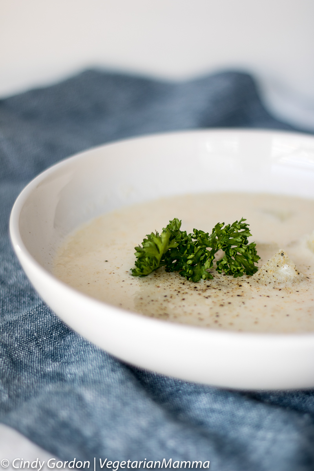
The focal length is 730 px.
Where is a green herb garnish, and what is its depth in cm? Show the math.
Location: (198, 251)
Edge pixels: (135, 254), (255, 249)
Apparent span = √((255 − 135)² + (254 − 249)²) = 120 px
Actual span ≈ 6.2 cm
Depth = focal length × actual span / apparent span = 730 × 6.2 / 120 = 37.7 cm
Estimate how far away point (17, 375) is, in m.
0.359
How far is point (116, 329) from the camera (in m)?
0.308
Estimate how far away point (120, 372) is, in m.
0.344
